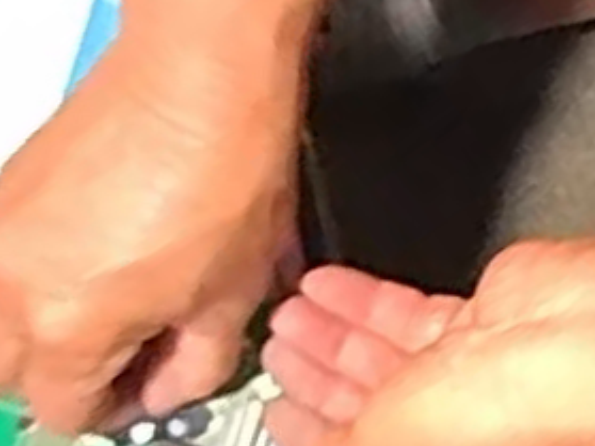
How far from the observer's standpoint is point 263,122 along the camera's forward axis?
353mm

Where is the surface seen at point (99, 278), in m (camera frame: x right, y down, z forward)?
(-0.049, 0.014, 0.351)

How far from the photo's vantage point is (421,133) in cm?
74.4

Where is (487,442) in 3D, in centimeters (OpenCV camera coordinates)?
(4.5, 5.2, 32.8)

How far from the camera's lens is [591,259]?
0.33m

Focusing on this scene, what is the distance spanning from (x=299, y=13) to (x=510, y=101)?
417mm

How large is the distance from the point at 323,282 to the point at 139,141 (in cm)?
8.4

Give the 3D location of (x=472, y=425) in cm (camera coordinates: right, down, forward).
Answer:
(4.1, 4.8, 32.8)

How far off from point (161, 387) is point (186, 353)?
0.054ft

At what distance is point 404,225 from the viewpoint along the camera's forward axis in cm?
72.6

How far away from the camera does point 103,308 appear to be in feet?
1.15

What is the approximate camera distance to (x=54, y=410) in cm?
38.0

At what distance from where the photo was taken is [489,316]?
0.34 meters

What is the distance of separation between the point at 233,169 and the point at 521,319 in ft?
0.27

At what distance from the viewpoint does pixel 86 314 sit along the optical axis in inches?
13.84

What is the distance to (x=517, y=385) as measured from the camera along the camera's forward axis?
0.32 metres
